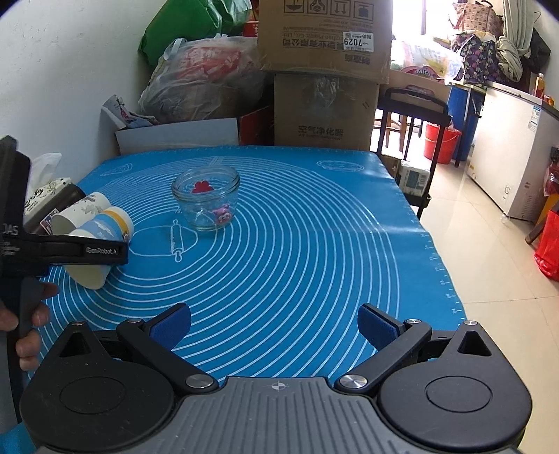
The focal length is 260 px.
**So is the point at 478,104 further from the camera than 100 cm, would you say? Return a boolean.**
True

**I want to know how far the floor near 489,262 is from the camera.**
Approx. 91.4 cm

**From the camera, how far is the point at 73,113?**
Approx. 41.7 cm

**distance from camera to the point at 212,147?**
Approx. 56.5 cm

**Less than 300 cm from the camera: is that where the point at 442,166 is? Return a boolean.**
True

